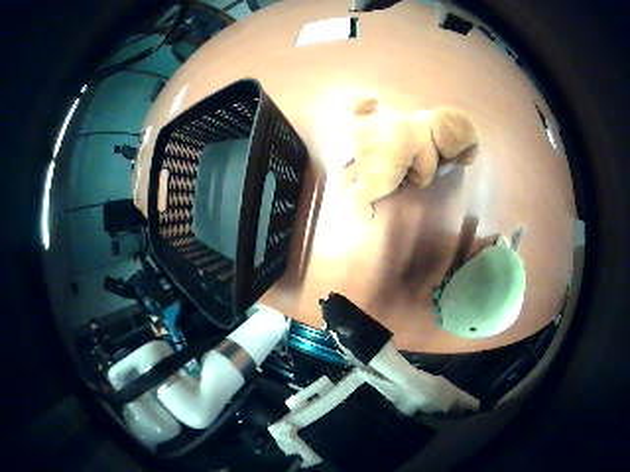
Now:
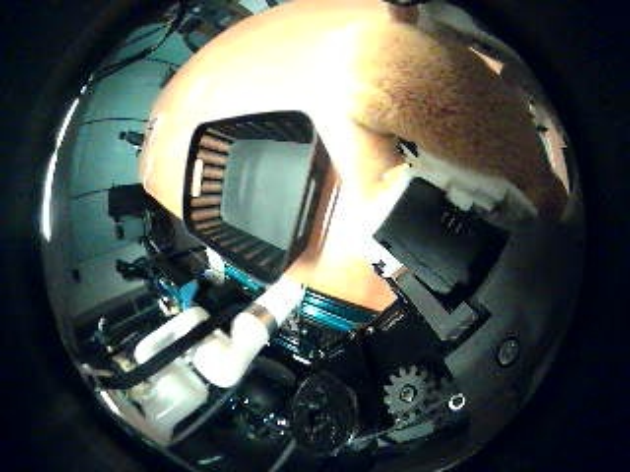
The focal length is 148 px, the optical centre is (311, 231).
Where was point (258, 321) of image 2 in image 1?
[230, 362]
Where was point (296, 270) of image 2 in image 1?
[274, 299]
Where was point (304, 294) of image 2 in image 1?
[290, 325]
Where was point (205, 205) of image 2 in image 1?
[174, 221]
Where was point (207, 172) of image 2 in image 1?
[174, 182]
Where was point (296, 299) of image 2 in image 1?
[280, 332]
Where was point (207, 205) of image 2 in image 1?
[176, 221]
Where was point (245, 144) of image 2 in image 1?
[213, 149]
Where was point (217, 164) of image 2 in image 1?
[186, 173]
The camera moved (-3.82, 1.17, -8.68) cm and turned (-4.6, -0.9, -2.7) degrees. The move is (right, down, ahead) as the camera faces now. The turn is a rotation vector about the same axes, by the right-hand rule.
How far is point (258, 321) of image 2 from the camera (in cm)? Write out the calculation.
Match in image 1: (230, 362)
Lens distortion: too large to triangulate
Depth ~ 30.0 cm
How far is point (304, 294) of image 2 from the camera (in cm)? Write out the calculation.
Match in image 1: (290, 325)
Lens distortion: too large to triangulate
Depth ~ 43.9 cm
